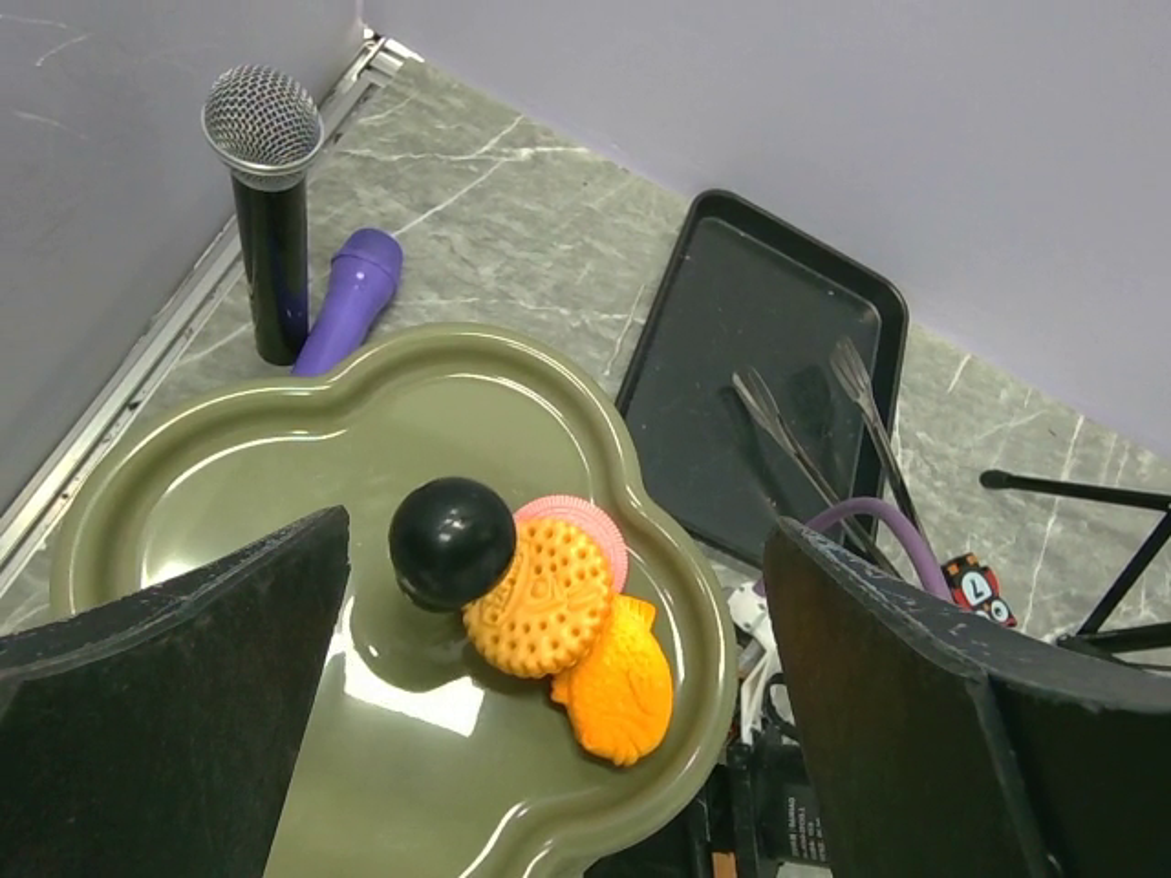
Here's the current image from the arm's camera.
The black knob at (452, 529) is roughly 0.029 metres across.
Measured from the camera, the farther of the black knob at (452, 529) and the microphone at (262, 119) is the microphone.
A grasp on the orange fish pastry at (615, 694) requires a jaw opening of about 0.031 metres.
